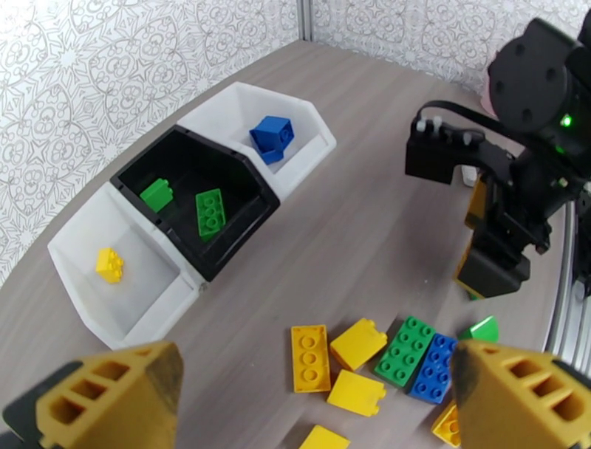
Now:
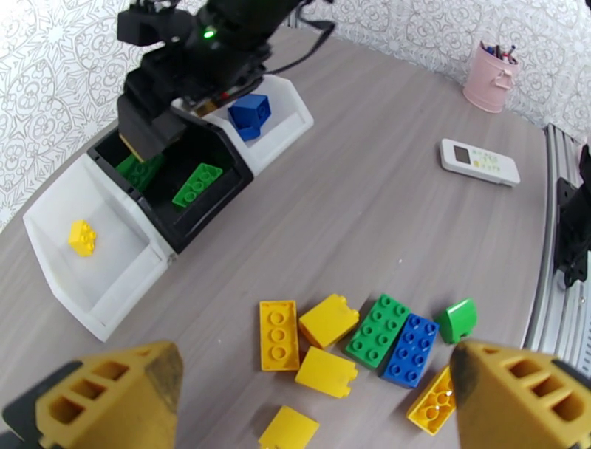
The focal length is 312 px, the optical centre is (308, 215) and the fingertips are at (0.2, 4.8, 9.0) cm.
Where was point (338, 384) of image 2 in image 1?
[368, 403]
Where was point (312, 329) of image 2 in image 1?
[342, 352]
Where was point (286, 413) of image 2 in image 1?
[318, 432]
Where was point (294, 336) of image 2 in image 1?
[325, 359]
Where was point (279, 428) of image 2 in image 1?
[312, 446]
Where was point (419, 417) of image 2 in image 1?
[443, 431]
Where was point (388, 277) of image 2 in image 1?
[414, 299]
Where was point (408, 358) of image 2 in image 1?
[433, 376]
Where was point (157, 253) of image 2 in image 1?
[188, 282]
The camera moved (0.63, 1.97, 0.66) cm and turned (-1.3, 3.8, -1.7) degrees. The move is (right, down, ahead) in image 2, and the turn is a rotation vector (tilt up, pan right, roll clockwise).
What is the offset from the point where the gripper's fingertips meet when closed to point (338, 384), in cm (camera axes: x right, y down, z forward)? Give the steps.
In image 1: (368, 403)
Lens distortion: too large to triangulate
Depth: about 21.0 cm
Right of the camera: about 2.3 cm
Down from the camera: about 12.9 cm
Offset = (right, down, depth) - fingertips = (2.3, 12.9, 21.0) - (0.2, 4.8, 9.0) = (2.1, 8.1, 12.0) cm
Between the fingers? no
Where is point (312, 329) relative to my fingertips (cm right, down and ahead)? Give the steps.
In image 1: (342, 352)
Lens distortion: too large to triangulate
Depth: about 23.7 cm
Right of the camera: about 0.3 cm
Down from the camera: about 9.2 cm
Offset = (right, down, depth) - fingertips = (0.3, 9.2, 23.7) - (0.2, 4.8, 9.0) = (0.1, 4.4, 14.7) cm
Between the fingers? no
